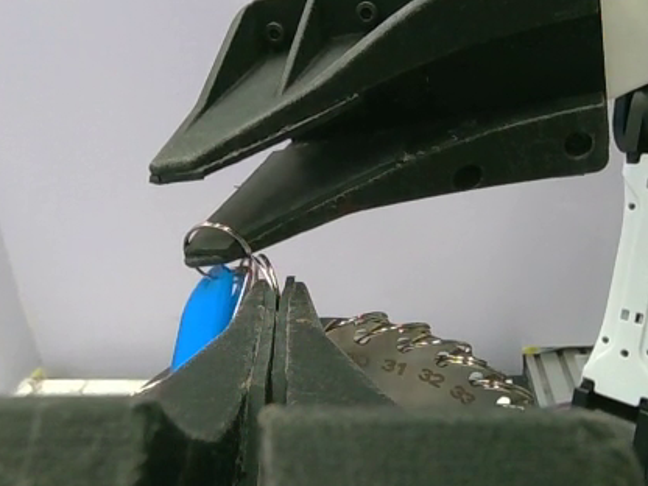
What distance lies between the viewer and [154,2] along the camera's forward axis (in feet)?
2.446

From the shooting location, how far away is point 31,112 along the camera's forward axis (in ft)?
2.707

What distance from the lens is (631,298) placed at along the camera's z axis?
479 millimetres

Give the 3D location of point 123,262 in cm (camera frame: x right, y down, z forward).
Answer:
(-29.3, 2.8, 88.5)

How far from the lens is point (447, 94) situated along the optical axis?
0.178 metres

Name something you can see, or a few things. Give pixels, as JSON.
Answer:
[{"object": "blue-capped key", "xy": [207, 315]}]

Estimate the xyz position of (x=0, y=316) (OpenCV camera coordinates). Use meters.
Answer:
(-0.481, 0.110, 0.895)

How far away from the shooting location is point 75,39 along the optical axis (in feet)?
2.553

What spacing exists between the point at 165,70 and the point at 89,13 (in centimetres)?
12.2

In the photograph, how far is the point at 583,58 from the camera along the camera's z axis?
16.9cm

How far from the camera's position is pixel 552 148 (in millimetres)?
173

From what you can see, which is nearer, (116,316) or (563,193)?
(563,193)

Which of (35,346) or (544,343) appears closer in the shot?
(544,343)

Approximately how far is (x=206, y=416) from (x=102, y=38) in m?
0.805

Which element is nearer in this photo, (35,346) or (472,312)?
(472,312)

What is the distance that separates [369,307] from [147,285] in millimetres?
327

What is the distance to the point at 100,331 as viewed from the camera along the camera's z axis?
3.062 feet

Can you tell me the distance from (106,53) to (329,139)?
0.691 m
